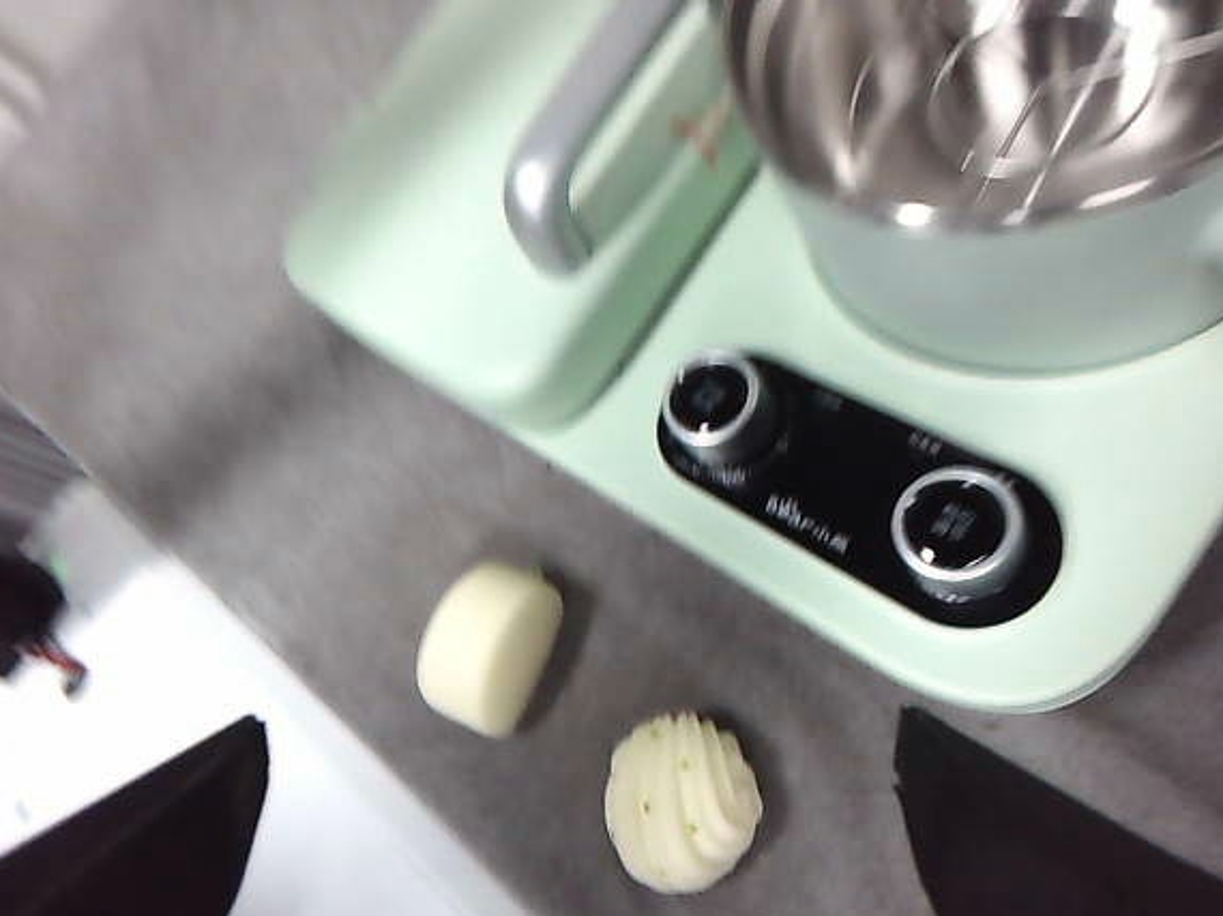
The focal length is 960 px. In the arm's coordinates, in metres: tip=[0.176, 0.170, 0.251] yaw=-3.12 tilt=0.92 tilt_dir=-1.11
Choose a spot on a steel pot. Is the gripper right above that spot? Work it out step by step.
Steel pot: at (1024, 226)
Going straight down, the gripper lands at: (930, 880)
Offset right in the image ≈ 0.063 m
Offset up in the image ≈ 0.124 m
Image right, in the arm's axes = (cos(yaw), sin(yaw)) = (cos(-3.12), sin(-3.12)) = (-1.000, -0.022)
Image up, in the arm's axes = (-sin(yaw), cos(yaw)) = (0.022, -1.000)
Move = offset right × image right + offset up × image up = 0.063 × (-1.000, -0.022) + 0.124 × (0.022, -1.000) = (-0.060, -0.125) m
Goal = tip + move = (0.176, 0.170) + (-0.060, -0.125) = (0.116, 0.045) m
Length of the move = √((-0.060)² + (-0.125)²) = 0.139 m
Lined up (within 0.02 m)? 0.139 ≥ 0.02, so no
